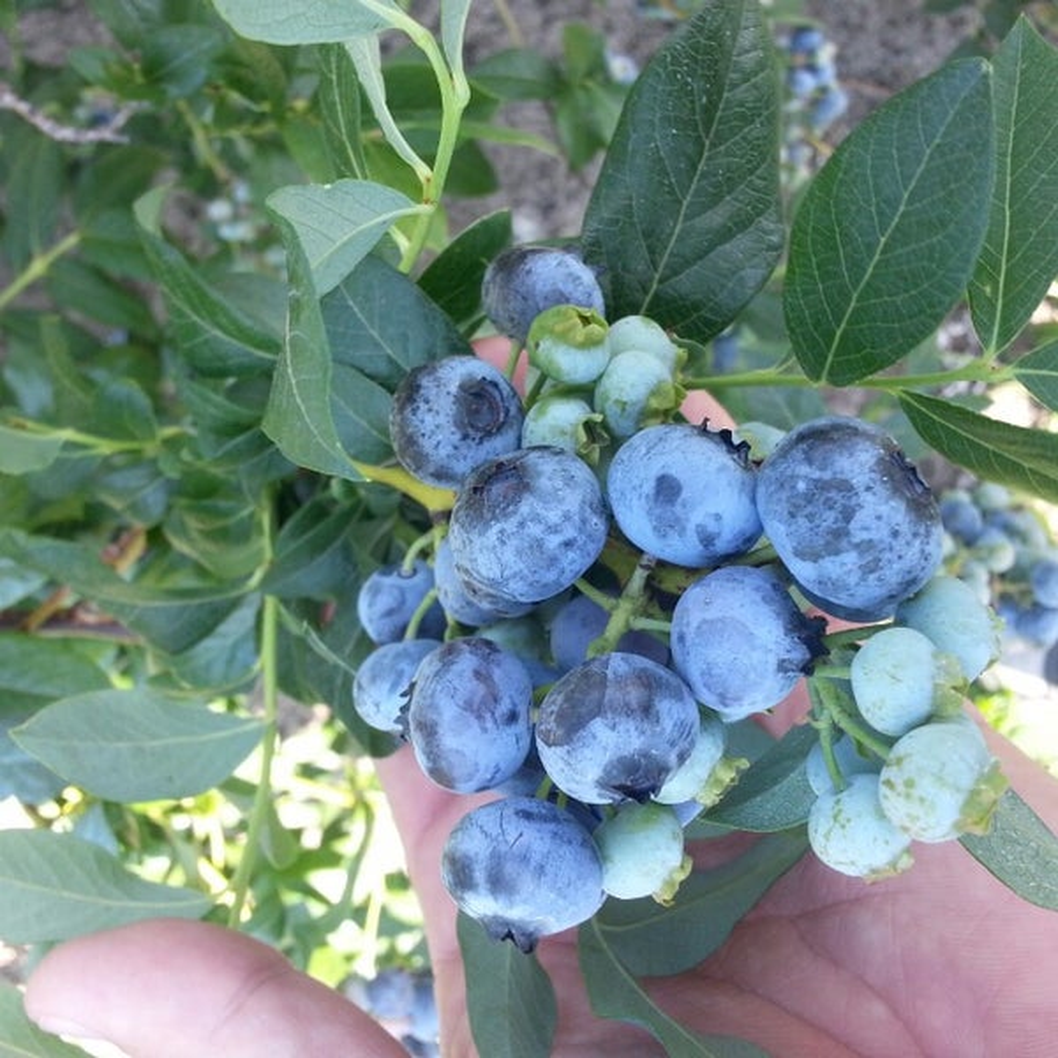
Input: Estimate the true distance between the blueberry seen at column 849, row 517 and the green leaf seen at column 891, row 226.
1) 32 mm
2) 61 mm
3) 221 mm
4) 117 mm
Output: 1)
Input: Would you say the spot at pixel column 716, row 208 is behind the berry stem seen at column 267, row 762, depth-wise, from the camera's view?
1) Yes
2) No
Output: 2)
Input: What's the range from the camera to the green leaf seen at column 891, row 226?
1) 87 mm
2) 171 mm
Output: 2)
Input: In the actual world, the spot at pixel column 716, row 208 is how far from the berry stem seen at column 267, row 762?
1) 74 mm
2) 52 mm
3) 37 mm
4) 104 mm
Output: 4)
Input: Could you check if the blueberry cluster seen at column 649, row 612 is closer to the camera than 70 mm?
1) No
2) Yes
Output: 1)
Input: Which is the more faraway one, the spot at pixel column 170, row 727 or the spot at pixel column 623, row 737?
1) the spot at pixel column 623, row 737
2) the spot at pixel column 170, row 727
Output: 2)
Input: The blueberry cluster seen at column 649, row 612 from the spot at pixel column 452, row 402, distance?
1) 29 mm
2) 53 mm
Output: 1)
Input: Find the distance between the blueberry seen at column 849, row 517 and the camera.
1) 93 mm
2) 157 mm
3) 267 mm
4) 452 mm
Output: 2)
